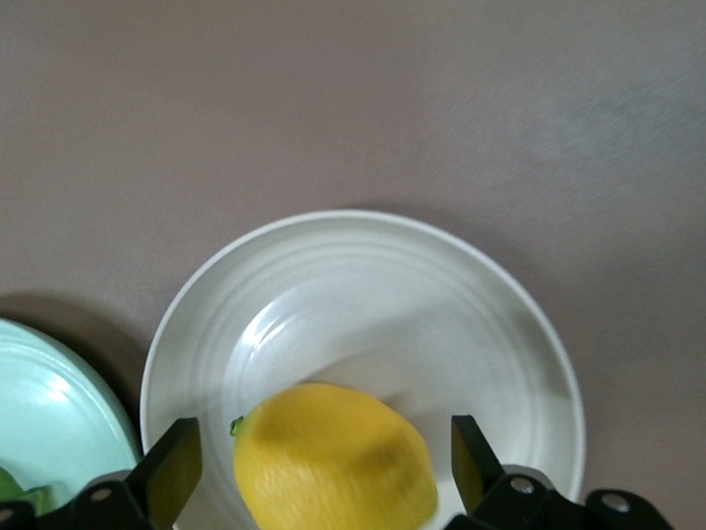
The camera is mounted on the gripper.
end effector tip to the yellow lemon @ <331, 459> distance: 1.4 centimeters
